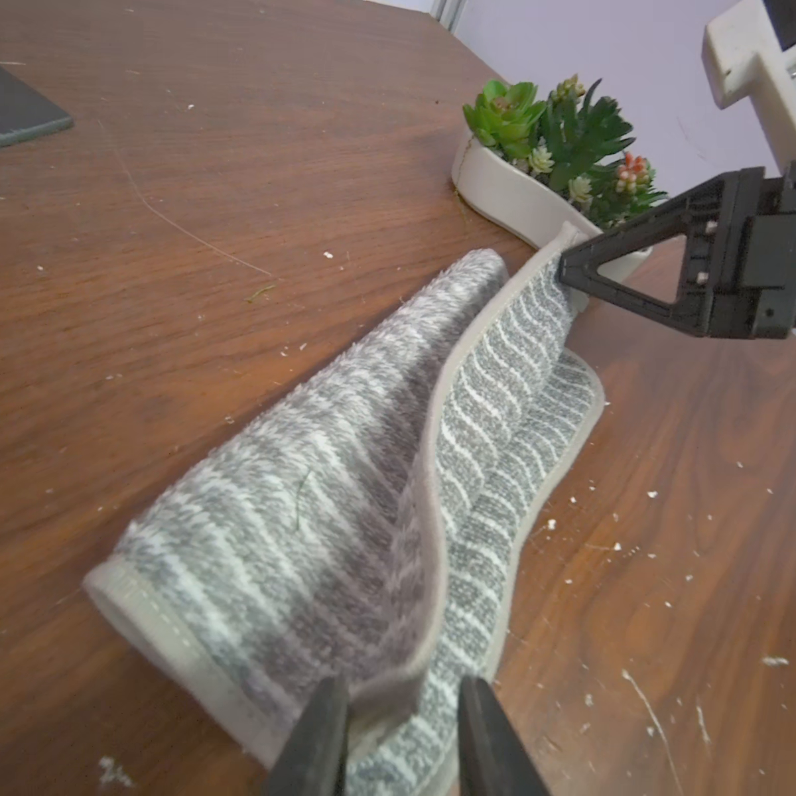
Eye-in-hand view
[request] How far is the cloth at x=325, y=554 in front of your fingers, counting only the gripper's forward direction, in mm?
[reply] 53mm.
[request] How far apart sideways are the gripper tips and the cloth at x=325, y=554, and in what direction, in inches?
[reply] 1.0in left.
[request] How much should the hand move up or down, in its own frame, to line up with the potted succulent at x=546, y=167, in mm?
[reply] 93mm up.
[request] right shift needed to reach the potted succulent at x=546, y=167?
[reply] Yes.
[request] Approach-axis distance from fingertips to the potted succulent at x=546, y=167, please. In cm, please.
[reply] 30.6cm.
